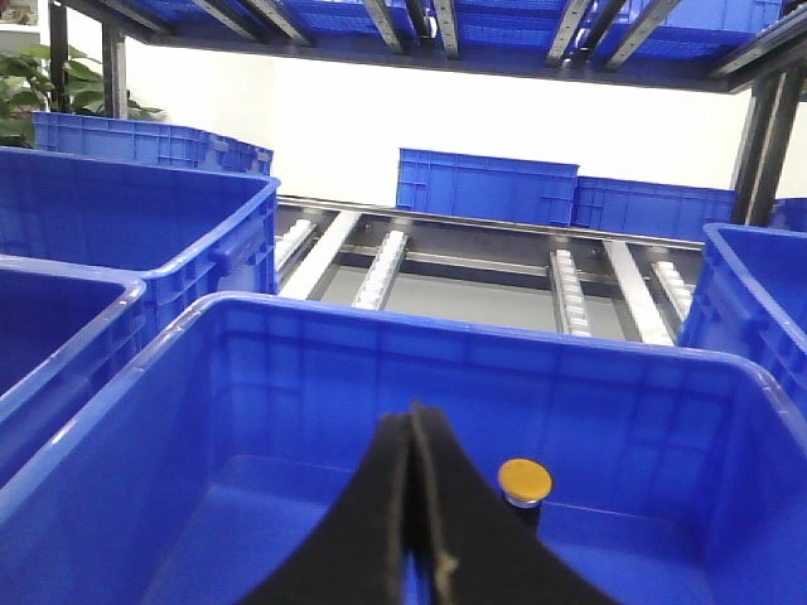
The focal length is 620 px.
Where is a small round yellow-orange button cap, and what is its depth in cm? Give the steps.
Position in the image: (525, 479)
Edge pixels: (498, 480), (551, 480)
Apparent size = 551 - 498 = 53 px
True size ~ 3.8 cm
Distance from the camera = focal length * true size / apparent size = 620 * 3.8 / 53 = 44.5 cm
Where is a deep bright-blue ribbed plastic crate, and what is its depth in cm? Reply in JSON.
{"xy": [71, 320], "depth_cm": 51.4}
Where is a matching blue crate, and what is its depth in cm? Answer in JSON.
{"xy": [231, 434], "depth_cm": 53.3}
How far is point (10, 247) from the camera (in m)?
0.88
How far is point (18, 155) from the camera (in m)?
0.82
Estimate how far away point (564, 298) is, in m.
0.93
